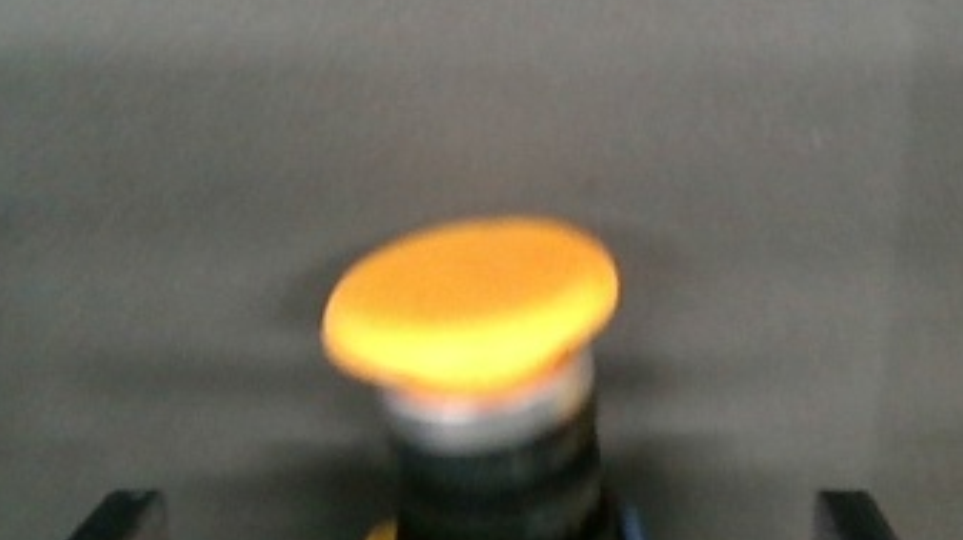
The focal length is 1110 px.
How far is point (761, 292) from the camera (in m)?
0.17
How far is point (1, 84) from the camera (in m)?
0.15
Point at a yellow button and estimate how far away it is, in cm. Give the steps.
Location: (481, 307)
Edges: (327, 307), (612, 307)
Apparent span = 612 − 327 = 285 px
Real span ≈ 3.9 cm
Distance = focal length × real span ÷ apparent span = 1110 × 3.9 ÷ 285 = 15.2 cm
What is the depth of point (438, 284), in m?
0.15
